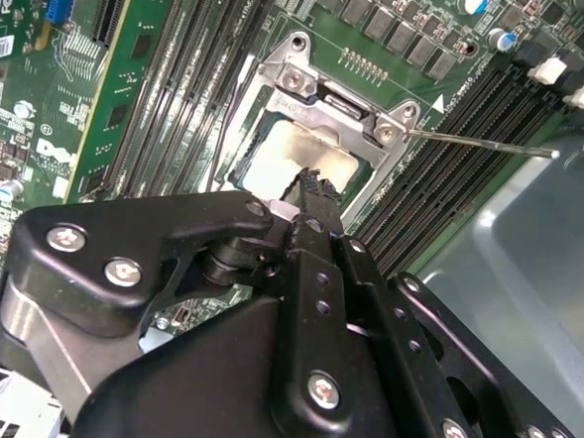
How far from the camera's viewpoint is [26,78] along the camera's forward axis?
0.536 ft

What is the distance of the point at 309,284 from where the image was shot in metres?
0.087

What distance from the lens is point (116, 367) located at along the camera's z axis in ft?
0.206

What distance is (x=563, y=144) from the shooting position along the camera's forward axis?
0.176m

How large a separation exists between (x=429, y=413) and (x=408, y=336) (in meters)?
0.021

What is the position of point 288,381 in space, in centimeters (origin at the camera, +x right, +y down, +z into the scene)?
(-0.1, 2.5, 6.1)

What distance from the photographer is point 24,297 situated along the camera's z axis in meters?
0.066

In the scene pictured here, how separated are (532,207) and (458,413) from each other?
0.137 metres

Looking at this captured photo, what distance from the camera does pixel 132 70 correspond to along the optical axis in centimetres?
14.6

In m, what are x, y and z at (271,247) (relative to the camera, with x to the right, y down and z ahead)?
(-0.006, 0.008, 0.110)

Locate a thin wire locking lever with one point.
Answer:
(484,144)

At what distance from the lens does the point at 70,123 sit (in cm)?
17.5

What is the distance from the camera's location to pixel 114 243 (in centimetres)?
7.3

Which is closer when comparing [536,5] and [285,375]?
[285,375]

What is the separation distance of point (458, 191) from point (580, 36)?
77mm

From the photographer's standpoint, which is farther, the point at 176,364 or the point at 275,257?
the point at 275,257

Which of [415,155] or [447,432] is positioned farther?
[415,155]

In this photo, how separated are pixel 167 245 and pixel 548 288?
0.146m
